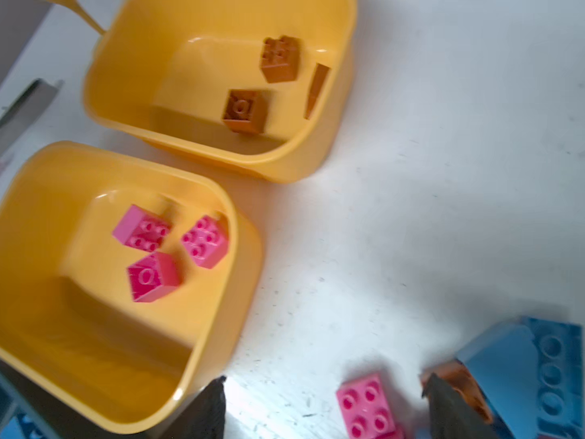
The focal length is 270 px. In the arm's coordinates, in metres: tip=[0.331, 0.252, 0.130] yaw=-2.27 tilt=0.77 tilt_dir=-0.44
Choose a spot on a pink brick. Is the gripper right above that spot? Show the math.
Pink brick: at (365, 407)
Going straight down, the gripper lands at: (365, 355)
Error right in the picture: about 0.000 m
Error up in the picture: about -0.028 m
Picture right, in the arm's axes = (cos(yaw), sin(yaw)) = (cos(-2.27), sin(-2.27)) = (-0.644, -0.765)
Picture up, in the arm's axes = (-sin(yaw), cos(yaw)) = (0.765, -0.644)
Move = error right * picture right + error up * picture up = 0.000 * (-0.644, -0.765) + (-0.028) * (0.765, -0.644) = (-0.021, 0.018) m
New position = tip + move = (0.331, 0.252) + (-0.021, 0.018) = (0.310, 0.270) m
Distance to move = sqrt((-0.021)^2 + 0.018^2) = 0.028 m
Lined up (within 0.02 m)? 0.028 >= 0.02, so no
